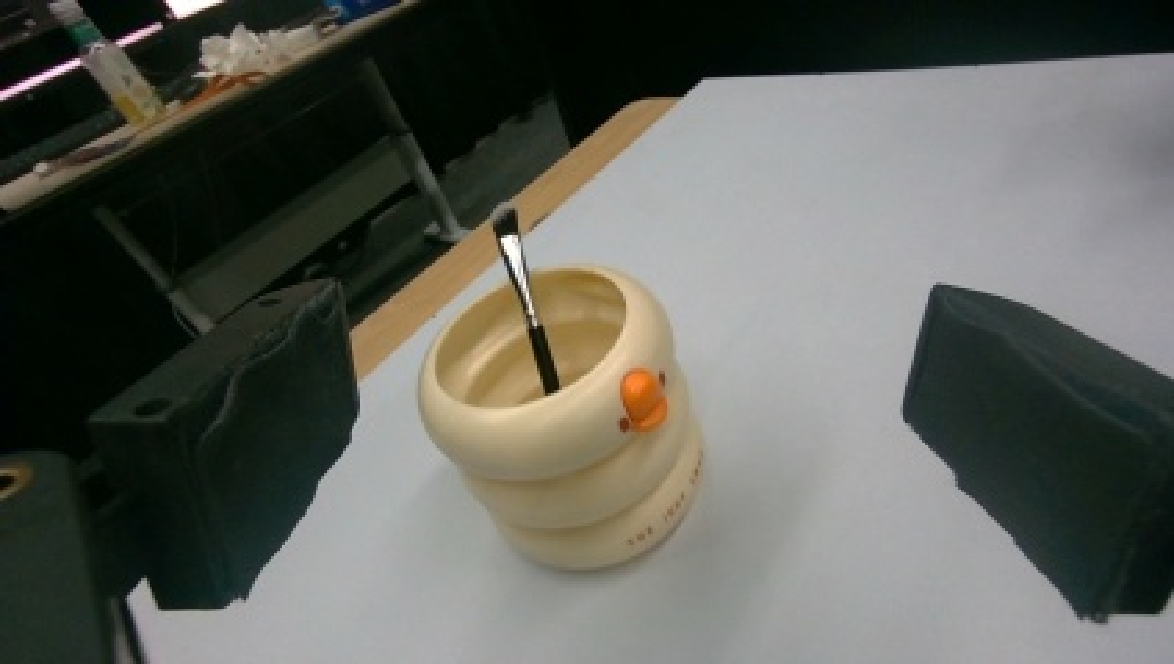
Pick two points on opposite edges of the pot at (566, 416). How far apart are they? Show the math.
True span ≈ 12.4 cm
Opposite edges: (443, 332), (696, 490)
Span in the image = √((696 − 443)² + (490 − 332)²) = 298 px
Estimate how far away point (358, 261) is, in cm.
211.6
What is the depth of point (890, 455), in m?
0.253
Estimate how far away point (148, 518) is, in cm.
6.3
